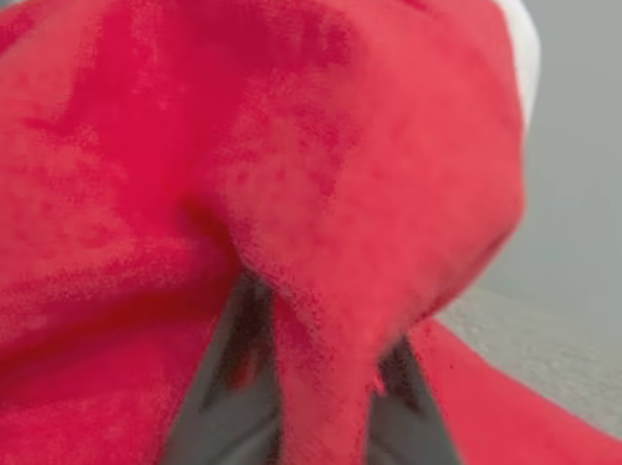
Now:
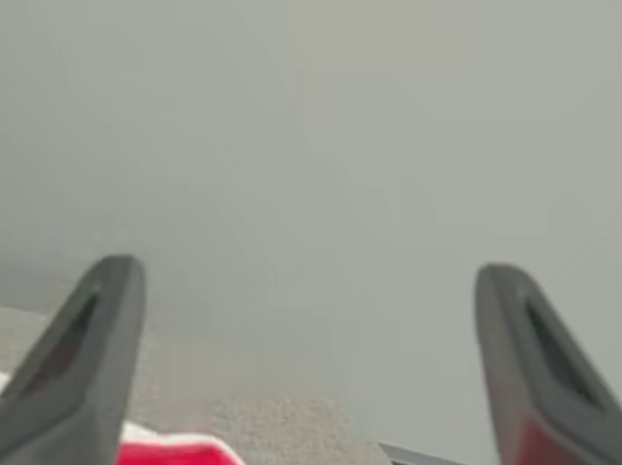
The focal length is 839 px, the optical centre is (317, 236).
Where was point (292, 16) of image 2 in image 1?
out of view
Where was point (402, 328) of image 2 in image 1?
out of view
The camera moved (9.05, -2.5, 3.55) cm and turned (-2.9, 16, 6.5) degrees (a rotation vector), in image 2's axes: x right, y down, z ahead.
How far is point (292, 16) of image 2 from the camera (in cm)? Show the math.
Same point in image 1: out of view, so can't triangulate
Depth: about 47.2 cm
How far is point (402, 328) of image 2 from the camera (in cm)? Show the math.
Same point in image 1: out of view, so can't triangulate
Depth: about 67.0 cm
